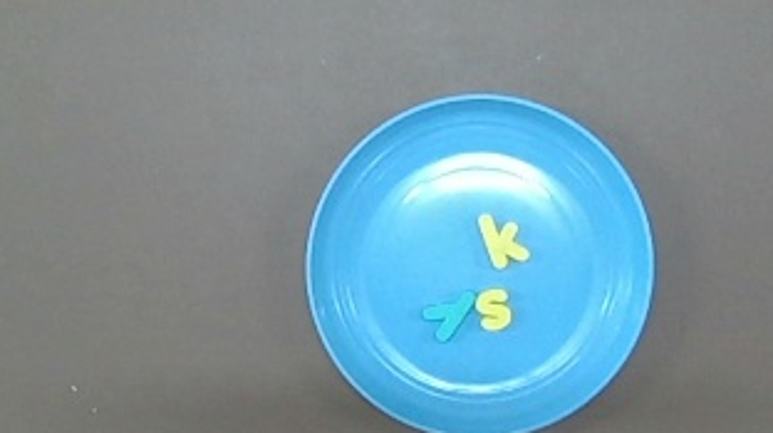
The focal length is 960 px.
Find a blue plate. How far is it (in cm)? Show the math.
Position in the image: (481, 251)
Edges: (358, 389), (601, 146)
Apparent span = sqrt((601 - 358)^2 + (389 - 146)^2) = 344 px
Physical span: about 19.6 cm
Distance = focal length * physical span / apparent span = 960 * 19.6 / 344 = 54.7 cm
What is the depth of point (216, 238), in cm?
57.4
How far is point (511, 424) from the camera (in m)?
0.56
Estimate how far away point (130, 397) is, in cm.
58.6
